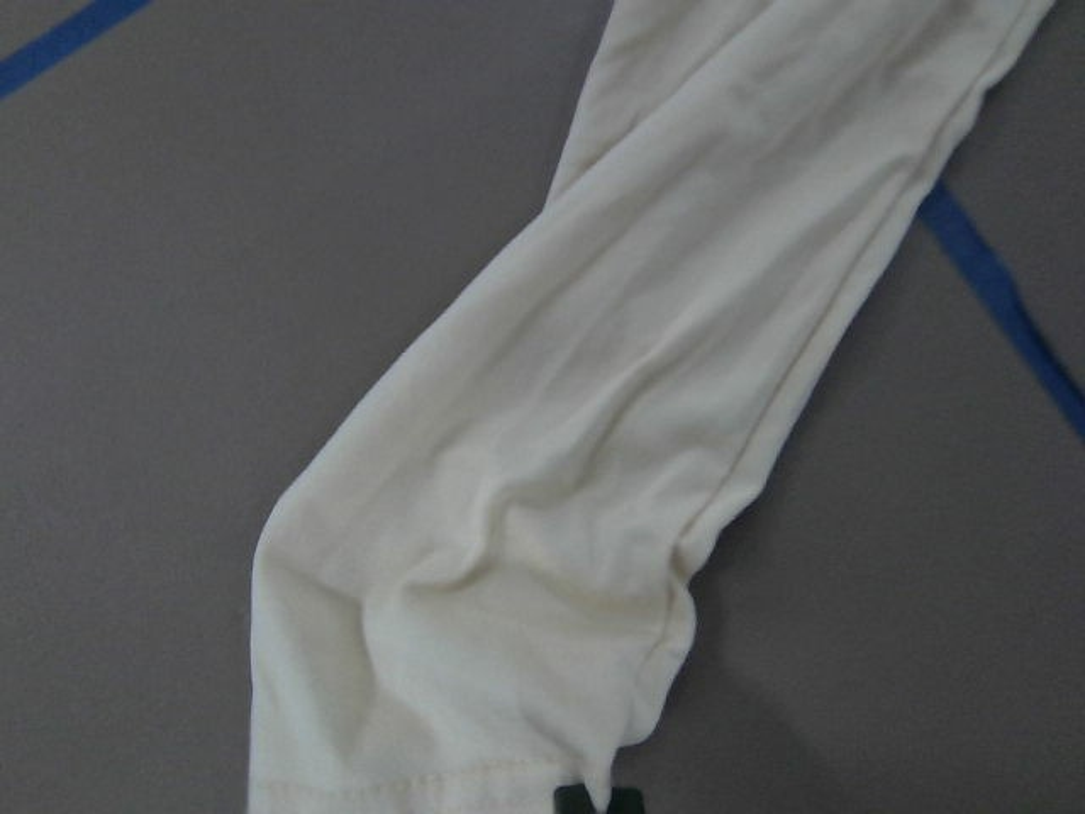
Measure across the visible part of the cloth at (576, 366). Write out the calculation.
Actual span ≈ 8.4 cm
Edges: (456, 300), (766, 471)
Span in the image = sqrt((766 - 456)^2 + (471 - 300)^2) = 354 px
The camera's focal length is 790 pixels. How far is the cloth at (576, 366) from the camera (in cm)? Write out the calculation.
Depth = focal length * actual span / span in the image = 790 * 8.4 / 354 = 18.7 cm
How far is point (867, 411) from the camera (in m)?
0.190
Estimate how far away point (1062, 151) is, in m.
0.194
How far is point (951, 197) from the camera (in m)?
0.195
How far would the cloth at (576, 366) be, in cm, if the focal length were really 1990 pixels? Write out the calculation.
Depth = focal length * actual span / span in the image = 1990 * 8.4 / 354 = 47.2 cm
